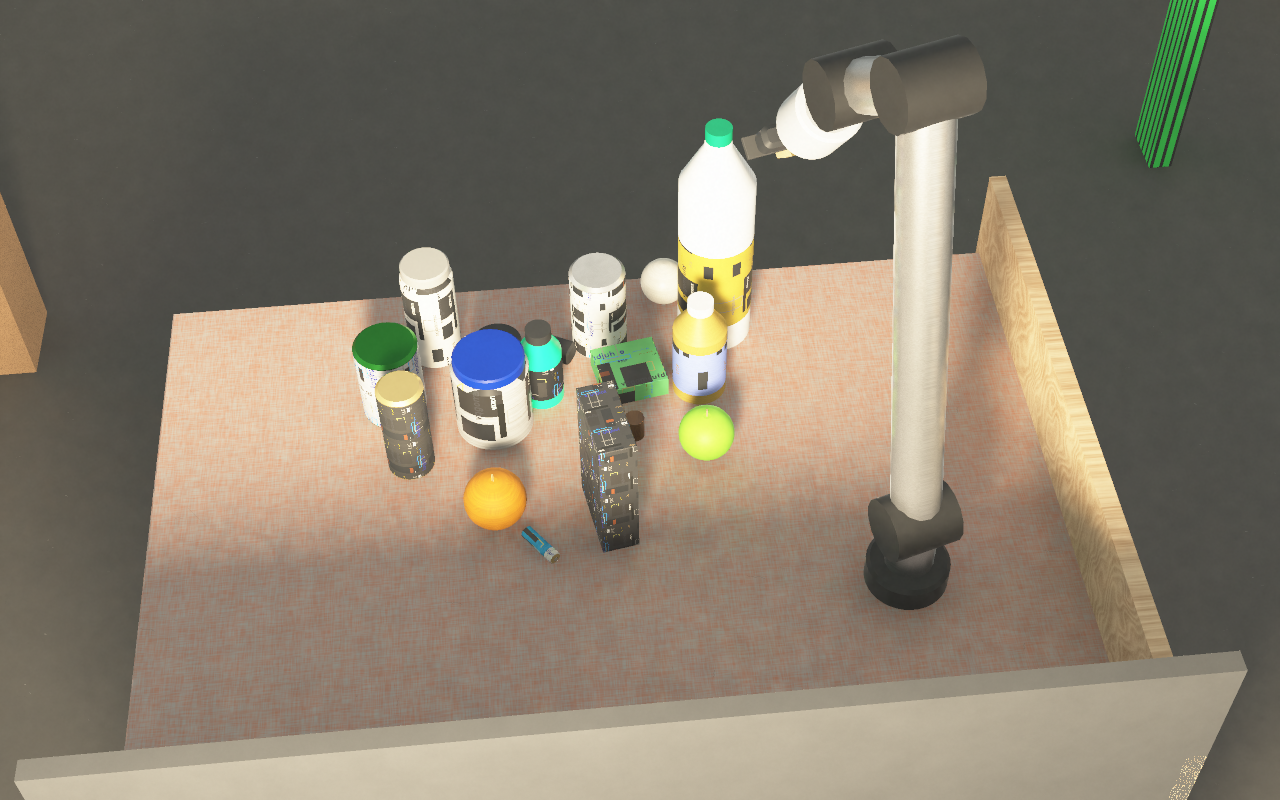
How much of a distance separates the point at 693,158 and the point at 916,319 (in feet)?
1.396

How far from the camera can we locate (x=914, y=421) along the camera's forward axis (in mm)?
1670

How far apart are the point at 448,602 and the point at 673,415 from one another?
356 millimetres

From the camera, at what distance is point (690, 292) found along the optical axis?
2025mm

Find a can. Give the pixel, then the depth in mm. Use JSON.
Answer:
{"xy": [597, 302], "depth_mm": 1998}

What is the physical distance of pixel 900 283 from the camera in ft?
5.182

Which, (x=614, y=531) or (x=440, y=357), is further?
(x=440, y=357)

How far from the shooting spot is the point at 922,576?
1.823 metres

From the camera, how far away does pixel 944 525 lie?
176.0 cm

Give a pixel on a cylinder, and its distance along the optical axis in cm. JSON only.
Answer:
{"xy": [636, 424], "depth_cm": 197.2}

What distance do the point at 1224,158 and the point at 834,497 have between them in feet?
6.335

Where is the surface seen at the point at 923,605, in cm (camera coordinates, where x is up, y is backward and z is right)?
(-21.7, -183.0, 30.0)

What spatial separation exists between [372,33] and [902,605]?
2387 mm

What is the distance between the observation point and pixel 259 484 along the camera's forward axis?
1.959 meters

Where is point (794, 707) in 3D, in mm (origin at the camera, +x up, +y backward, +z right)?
(-260, -1461, 130)

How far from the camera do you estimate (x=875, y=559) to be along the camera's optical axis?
1.838 m

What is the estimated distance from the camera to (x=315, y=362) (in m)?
2.080

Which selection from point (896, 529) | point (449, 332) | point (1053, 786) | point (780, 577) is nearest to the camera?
point (1053, 786)

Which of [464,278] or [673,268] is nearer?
[673,268]
